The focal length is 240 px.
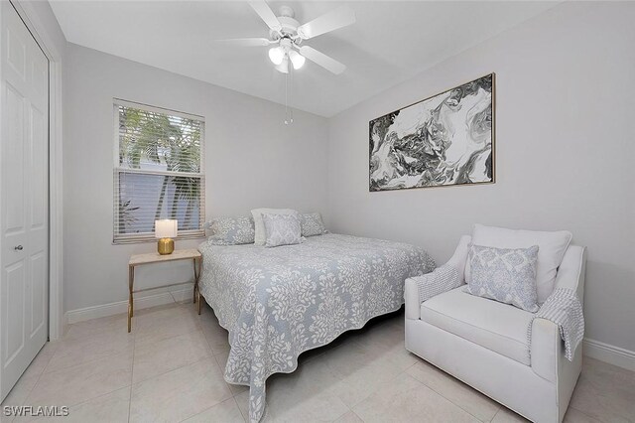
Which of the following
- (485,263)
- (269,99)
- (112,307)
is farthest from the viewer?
(269,99)

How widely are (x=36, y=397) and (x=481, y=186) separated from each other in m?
3.65

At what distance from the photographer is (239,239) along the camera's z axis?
273 cm

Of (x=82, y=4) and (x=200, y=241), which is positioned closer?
(x=82, y=4)

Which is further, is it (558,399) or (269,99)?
(269,99)

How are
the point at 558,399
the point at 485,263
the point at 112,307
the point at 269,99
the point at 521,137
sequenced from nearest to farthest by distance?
the point at 558,399, the point at 485,263, the point at 521,137, the point at 112,307, the point at 269,99

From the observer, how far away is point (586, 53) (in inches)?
71.4

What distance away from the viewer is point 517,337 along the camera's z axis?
1319mm

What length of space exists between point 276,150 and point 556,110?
3054mm

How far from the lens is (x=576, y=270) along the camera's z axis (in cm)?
158

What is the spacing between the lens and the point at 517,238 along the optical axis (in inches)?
71.9

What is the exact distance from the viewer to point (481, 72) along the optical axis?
7.73 ft

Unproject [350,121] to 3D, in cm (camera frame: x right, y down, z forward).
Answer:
(52, -141, 381)

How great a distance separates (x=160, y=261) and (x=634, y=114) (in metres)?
3.86

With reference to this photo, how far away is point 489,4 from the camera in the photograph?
1.90 meters

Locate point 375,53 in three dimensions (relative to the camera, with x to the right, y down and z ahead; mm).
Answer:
(595, -1621, 2480)

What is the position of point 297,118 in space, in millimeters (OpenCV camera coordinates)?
(-324, -1477, 3854)

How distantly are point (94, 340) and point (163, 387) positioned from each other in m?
1.06

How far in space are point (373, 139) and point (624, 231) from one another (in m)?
2.49

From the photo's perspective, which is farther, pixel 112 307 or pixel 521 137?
pixel 112 307

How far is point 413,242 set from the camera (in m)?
2.98

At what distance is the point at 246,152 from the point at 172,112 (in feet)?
3.11

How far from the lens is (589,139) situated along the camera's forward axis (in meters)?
1.80
